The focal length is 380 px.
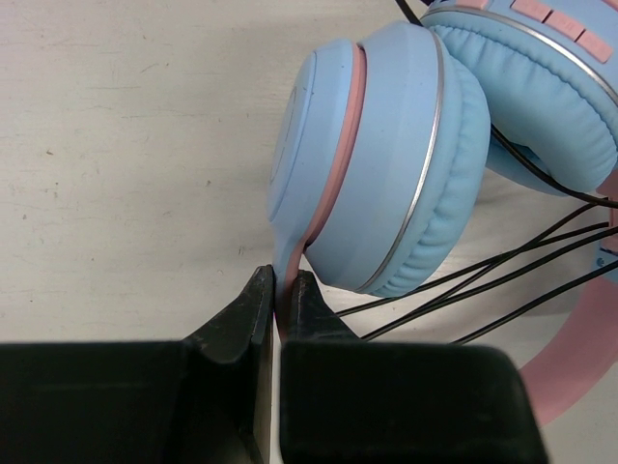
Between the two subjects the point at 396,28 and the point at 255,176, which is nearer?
the point at 396,28

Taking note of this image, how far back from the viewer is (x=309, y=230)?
11.2 cm

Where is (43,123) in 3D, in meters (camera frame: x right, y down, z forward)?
(-0.150, -0.065, 0.218)

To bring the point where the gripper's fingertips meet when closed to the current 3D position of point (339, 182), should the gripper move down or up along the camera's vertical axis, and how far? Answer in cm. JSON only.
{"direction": "up", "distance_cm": 3.1}

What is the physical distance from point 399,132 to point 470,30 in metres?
0.046

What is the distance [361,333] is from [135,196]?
16.6 cm

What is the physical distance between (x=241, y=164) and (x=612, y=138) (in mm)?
172

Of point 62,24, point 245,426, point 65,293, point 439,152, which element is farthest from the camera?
point 65,293

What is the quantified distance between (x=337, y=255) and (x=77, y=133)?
19.0cm

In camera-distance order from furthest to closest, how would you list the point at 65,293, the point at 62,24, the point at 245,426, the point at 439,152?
the point at 65,293
the point at 62,24
the point at 439,152
the point at 245,426

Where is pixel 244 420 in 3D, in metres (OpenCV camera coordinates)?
(-0.010, 0.031, 0.064)

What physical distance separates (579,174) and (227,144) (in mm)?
172

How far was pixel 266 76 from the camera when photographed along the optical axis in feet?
0.708

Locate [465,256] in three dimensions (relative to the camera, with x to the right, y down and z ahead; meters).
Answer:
(0.104, 0.013, 0.240)

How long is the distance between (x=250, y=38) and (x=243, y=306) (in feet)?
0.557

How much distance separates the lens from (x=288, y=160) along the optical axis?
0.359 feet

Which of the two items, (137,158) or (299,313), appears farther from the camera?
(137,158)

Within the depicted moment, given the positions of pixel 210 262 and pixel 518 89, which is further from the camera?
pixel 210 262

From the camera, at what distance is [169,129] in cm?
22.1

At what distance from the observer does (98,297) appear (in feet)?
0.789

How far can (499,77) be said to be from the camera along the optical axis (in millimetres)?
108

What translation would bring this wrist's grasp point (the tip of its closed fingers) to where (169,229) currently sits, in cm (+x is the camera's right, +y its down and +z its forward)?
(-7.6, -2.0, 8.3)

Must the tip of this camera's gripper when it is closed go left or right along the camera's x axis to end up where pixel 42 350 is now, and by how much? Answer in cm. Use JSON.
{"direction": "left", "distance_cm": 1.8}

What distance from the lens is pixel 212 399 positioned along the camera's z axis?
51mm

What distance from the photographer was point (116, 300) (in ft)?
0.791

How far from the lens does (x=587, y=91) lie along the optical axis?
0.333 ft

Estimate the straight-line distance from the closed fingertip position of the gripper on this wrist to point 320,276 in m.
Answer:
0.028
